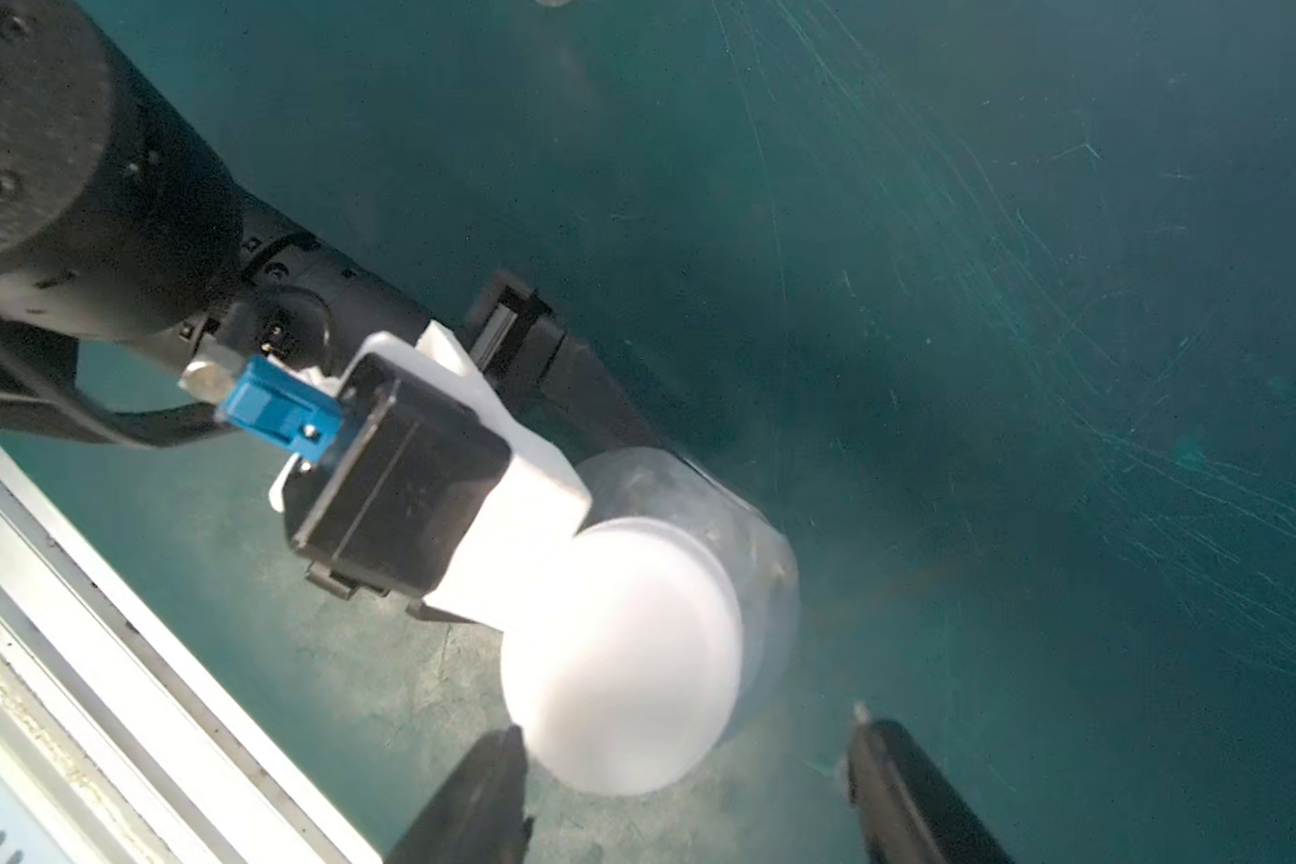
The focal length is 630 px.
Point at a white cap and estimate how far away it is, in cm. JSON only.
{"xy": [623, 657], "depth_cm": 10.7}
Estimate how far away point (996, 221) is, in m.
0.277
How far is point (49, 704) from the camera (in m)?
0.275
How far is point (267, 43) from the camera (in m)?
0.302
